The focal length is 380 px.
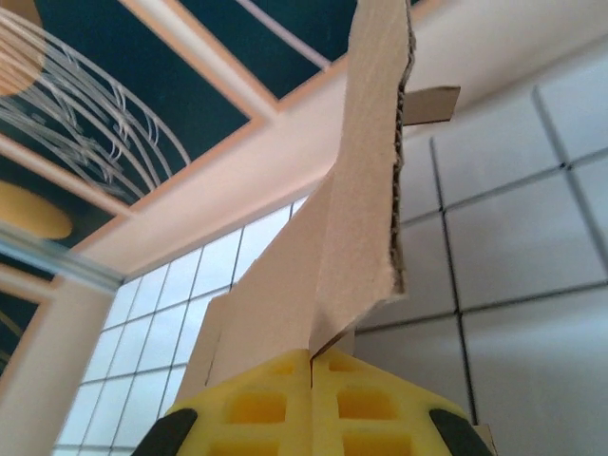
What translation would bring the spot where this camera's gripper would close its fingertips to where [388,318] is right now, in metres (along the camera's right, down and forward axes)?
(0.072, 0.041, 0.234)

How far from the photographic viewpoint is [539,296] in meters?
0.26

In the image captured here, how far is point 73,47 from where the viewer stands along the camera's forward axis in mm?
397

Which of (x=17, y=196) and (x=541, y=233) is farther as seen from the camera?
(x=17, y=196)

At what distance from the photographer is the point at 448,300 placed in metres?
0.30

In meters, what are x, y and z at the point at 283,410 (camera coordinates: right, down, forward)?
(-0.004, 0.033, 0.068)

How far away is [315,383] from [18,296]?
0.86 m

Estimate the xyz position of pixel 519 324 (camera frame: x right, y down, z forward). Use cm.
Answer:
(14.8, 6.4, 25.6)

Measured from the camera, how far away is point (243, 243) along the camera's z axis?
1.792 ft

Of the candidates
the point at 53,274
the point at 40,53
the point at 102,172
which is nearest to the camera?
the point at 40,53

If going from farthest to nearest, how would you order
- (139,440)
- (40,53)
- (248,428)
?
(139,440) → (40,53) → (248,428)

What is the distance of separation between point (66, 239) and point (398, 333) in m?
0.70

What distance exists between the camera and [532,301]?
258 mm

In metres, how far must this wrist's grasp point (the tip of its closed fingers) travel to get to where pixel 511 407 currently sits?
0.21

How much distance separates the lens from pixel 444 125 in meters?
0.40

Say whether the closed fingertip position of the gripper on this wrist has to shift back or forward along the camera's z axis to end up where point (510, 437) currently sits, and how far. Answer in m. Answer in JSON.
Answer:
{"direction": "forward", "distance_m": 0.136}

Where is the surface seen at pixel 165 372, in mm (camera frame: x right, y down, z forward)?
(-191, 196, 518)

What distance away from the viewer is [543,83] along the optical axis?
0.34 metres

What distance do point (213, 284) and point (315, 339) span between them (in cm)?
48.1

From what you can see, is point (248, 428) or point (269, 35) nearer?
point (248, 428)

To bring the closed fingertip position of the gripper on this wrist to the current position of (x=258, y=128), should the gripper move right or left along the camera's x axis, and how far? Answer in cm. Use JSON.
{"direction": "left", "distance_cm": 5.7}

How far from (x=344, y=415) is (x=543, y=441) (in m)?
0.22

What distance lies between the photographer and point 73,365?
0.74 metres

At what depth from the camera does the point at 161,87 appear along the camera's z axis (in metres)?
0.43

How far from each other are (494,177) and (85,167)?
0.55m

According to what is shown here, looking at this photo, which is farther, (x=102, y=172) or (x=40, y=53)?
(x=102, y=172)

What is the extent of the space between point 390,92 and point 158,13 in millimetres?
368
